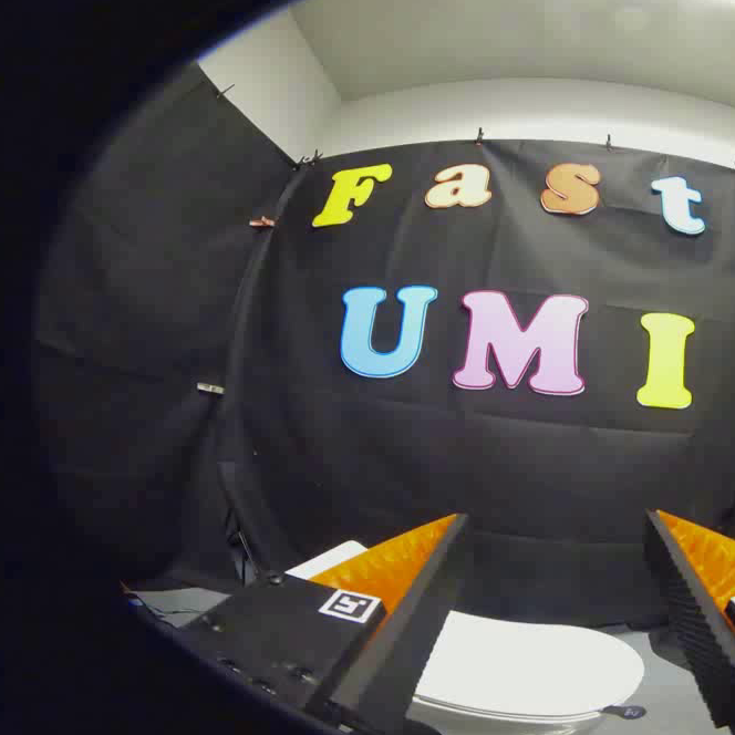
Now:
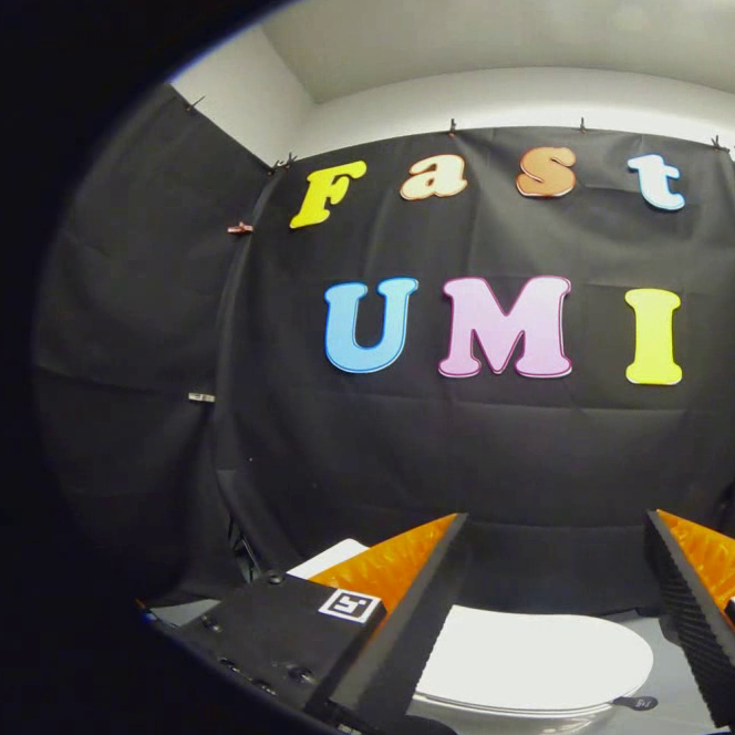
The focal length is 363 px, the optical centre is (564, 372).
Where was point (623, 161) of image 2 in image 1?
[647, 181]
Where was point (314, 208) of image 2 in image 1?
[338, 209]
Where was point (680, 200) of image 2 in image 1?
[700, 225]
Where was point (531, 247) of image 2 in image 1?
[552, 264]
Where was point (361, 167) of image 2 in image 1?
[386, 171]
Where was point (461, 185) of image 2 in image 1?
[485, 196]
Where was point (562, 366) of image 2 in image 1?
[575, 385]
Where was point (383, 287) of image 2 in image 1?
[402, 294]
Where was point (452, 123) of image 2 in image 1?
[479, 132]
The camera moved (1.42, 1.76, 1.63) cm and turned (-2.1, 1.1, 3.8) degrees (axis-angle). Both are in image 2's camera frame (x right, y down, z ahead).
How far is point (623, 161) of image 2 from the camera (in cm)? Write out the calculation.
Match in image 1: (647, 181)
Lens distortion: too large to triangulate
Estimated depth ≈ 113.1 cm
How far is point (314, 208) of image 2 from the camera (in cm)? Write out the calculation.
Match in image 1: (338, 209)
Lens distortion: too large to triangulate
Estimated depth ≈ 104.9 cm
